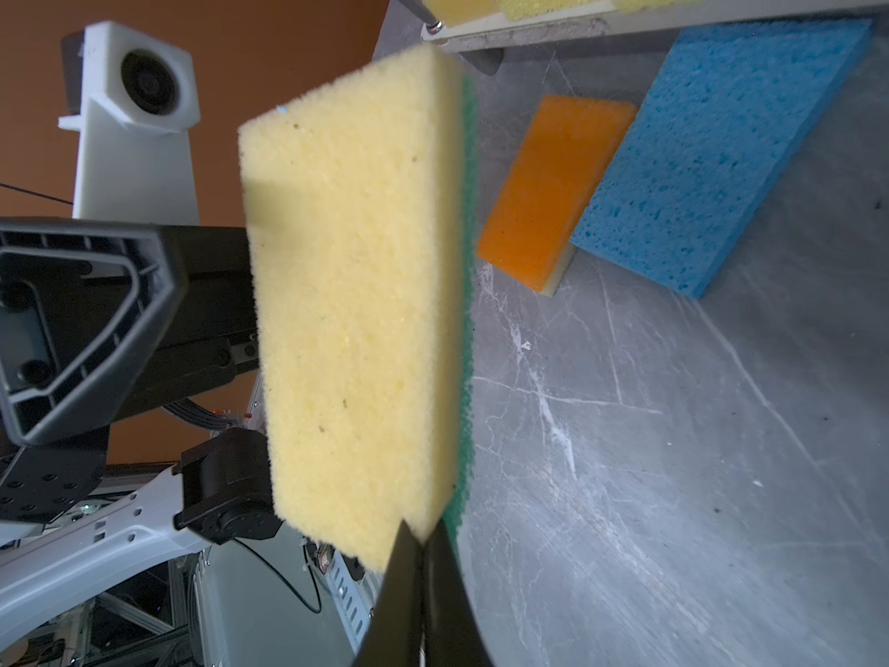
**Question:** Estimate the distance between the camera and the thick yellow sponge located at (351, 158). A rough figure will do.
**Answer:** Measured from the camera, the thick yellow sponge located at (351, 158) is 84 mm away.

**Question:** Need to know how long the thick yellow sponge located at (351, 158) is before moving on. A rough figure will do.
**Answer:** The actual length of the thick yellow sponge located at (351, 158) is close to 110 mm.

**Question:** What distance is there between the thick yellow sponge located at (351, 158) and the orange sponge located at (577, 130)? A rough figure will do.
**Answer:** The segment joining the thick yellow sponge located at (351, 158) and the orange sponge located at (577, 130) has a length of 208 mm.

